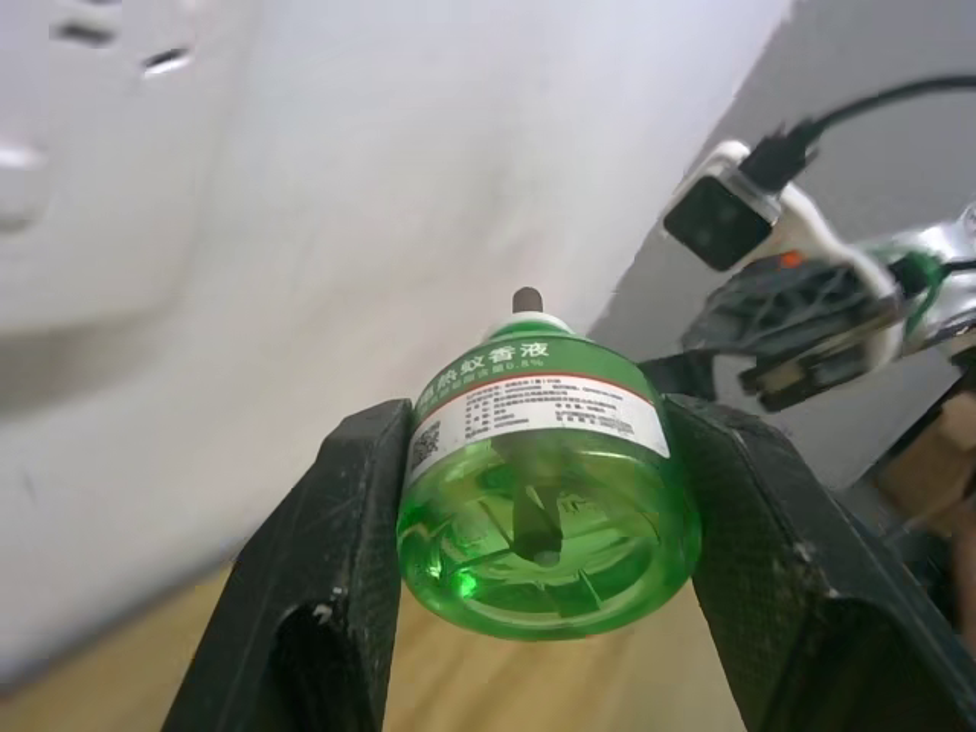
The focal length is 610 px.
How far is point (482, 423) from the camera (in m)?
0.08
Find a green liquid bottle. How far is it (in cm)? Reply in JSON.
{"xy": [542, 482], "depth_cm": 7.8}
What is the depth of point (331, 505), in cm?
6.9
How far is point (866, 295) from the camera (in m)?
0.23
